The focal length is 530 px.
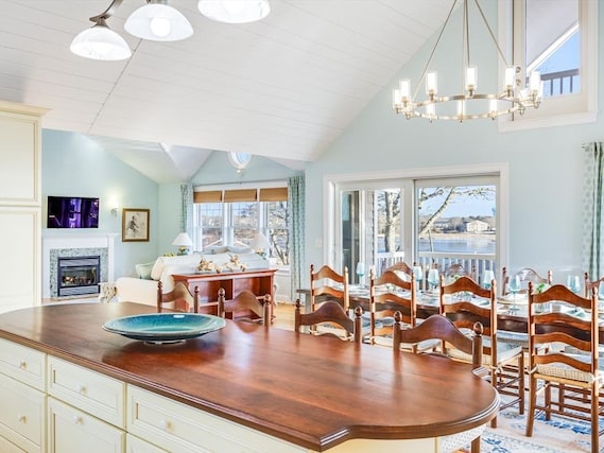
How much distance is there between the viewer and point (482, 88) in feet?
19.4

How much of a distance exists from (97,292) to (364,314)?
23.9 ft

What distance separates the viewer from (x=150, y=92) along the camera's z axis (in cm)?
516

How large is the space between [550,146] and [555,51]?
991 mm

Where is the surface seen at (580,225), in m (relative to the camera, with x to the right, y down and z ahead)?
(2.74, -0.01, 5.29)

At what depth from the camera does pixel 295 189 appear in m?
9.29

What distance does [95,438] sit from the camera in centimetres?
195

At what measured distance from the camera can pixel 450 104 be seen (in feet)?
20.4

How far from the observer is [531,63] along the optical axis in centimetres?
573

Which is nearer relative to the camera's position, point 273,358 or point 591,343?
point 273,358

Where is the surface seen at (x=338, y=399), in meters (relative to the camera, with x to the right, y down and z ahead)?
(0.10, 0.50, 1.53)

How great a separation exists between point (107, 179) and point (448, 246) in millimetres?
7423

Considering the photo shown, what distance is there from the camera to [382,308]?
450 centimetres

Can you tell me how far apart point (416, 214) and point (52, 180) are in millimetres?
7031

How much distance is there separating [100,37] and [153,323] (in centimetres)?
135

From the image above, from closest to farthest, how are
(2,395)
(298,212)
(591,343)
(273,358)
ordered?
(273,358)
(2,395)
(591,343)
(298,212)

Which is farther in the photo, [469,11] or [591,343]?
[469,11]

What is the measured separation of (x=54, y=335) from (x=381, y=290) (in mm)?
3130

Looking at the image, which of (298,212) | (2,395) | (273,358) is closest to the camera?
(273,358)

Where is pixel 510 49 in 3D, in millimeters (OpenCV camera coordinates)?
(2243, -1912, 5781)

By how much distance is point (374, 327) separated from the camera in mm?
4276

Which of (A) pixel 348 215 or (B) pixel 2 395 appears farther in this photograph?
(A) pixel 348 215

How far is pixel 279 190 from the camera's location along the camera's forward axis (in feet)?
31.7
